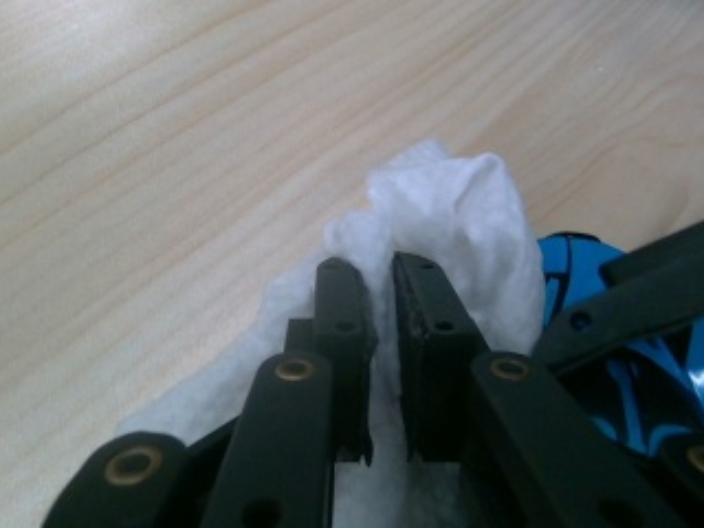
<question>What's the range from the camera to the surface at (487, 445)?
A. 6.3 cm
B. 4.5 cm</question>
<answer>A.</answer>
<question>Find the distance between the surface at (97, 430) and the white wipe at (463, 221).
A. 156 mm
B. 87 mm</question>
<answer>B.</answer>
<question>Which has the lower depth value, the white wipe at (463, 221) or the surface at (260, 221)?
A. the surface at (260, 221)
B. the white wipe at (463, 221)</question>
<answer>B.</answer>
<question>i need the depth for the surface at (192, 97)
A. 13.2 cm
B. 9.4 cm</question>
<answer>A.</answer>
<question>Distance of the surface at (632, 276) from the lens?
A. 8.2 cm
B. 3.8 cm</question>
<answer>A.</answer>
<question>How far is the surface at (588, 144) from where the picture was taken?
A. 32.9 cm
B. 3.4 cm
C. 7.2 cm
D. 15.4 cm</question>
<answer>D.</answer>
